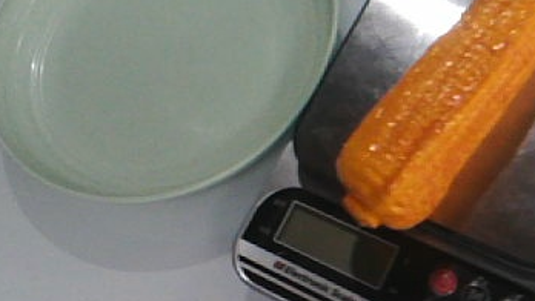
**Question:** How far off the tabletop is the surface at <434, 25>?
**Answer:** 3.8 centimeters.

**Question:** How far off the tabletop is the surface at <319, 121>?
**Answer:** 3.7 centimeters.

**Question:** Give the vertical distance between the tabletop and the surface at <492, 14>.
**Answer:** 7.4 centimeters.

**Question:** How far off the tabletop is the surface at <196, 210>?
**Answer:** 0.0 centimeters.

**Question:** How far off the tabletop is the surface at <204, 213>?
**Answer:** 0.0 centimeters.

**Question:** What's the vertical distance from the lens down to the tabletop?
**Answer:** 33.5 centimeters.

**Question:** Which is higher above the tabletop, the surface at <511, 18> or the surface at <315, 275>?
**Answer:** The surface at <511, 18>.

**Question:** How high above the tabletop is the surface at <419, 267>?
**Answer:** 2.3 centimeters.

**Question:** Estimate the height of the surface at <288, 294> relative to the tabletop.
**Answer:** 2.3 centimeters.

